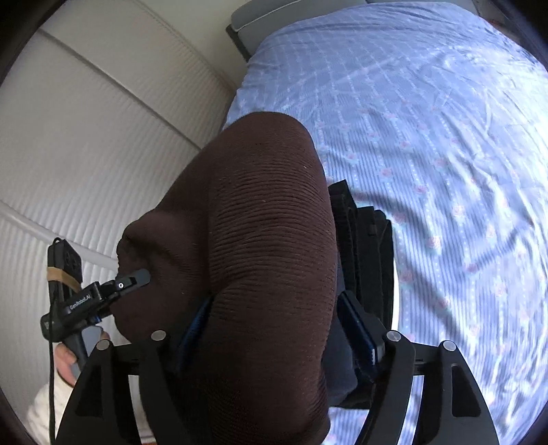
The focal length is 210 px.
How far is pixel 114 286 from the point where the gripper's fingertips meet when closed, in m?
0.17

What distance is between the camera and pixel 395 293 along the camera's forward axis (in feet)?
0.78

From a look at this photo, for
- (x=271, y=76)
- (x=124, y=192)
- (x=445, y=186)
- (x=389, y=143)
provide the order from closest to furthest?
(x=445, y=186) → (x=389, y=143) → (x=271, y=76) → (x=124, y=192)

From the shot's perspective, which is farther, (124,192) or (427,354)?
(124,192)

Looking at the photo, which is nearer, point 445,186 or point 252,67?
point 445,186

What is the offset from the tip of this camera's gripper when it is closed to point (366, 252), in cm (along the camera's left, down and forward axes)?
(-9.3, -1.8, 7.6)

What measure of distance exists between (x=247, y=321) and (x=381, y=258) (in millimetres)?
191

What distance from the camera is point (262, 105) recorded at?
61.0 cm

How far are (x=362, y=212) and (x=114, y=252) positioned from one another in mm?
976

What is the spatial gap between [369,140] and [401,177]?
0.10 m

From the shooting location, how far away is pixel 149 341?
0.209 feet

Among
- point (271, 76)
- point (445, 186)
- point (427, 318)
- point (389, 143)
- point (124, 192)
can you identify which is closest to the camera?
point (427, 318)

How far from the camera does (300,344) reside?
7.6cm

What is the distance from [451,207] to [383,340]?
0.28m

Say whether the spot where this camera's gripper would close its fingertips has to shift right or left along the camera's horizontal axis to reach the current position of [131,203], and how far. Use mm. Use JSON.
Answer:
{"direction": "left", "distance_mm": 709}

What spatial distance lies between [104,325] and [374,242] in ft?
3.21

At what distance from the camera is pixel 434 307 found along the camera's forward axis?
0.20 metres

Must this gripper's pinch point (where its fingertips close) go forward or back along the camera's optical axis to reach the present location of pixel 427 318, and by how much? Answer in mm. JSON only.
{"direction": "forward", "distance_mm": 77}

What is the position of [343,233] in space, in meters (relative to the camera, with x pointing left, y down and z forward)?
(-0.067, -0.002, 0.204)

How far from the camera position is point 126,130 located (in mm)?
815

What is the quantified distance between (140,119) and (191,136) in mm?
402

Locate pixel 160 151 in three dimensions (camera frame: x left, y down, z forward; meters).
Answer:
(0.665, -0.483, 1.014)

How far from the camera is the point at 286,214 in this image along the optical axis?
0.316 ft

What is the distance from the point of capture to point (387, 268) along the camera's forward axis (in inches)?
8.53

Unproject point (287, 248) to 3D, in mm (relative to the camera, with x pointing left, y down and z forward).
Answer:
(-5, 6, 91)

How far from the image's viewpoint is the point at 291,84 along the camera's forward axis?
22.66 inches

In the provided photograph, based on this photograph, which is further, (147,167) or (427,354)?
(147,167)
